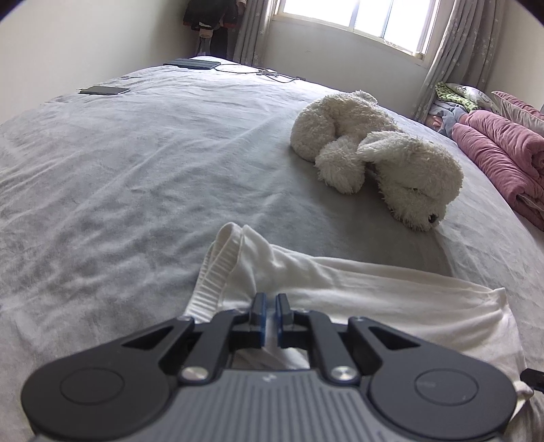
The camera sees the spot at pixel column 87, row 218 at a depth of 195 millimetres.
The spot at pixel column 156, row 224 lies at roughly 206 millimetres from the camera.
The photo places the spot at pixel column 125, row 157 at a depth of 283 millimetres.
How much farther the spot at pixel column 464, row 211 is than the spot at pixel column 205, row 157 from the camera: 89 millimetres.
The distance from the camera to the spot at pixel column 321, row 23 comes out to 1578 millimetres.
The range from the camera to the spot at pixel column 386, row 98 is 1817 millimetres.
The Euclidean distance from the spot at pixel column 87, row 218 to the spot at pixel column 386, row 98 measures 2367 millimetres.
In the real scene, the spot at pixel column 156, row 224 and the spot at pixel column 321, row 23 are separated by 2375 millimetres, point to point.
